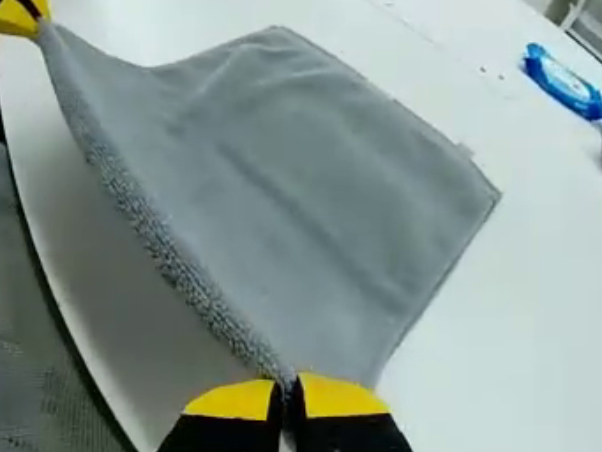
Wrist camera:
the spot at 396,7 range from camera	53.7 centimeters
distance camera to the spot at 75,320	22.2 centimeters
d(the spot at 75,320, the spot at 375,357)	21.1 centimeters
the spot at 142,368 or the towel at pixel 274,196 in front	the spot at 142,368
depth separation the spot at 413,278 to the spot at 364,36	18.3 centimeters
depth at the spot at 375,357	24.3 centimeters
the spot at 235,228 distance to camera	27.5 centimeters
